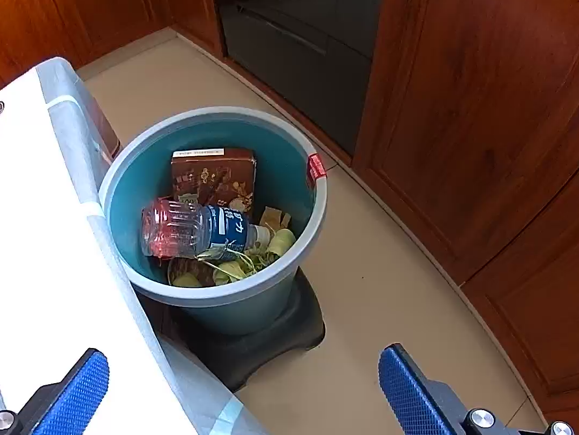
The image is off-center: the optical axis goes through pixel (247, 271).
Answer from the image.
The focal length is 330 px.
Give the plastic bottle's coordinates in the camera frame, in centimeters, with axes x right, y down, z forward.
(-7.9, -3.1, 37.1)
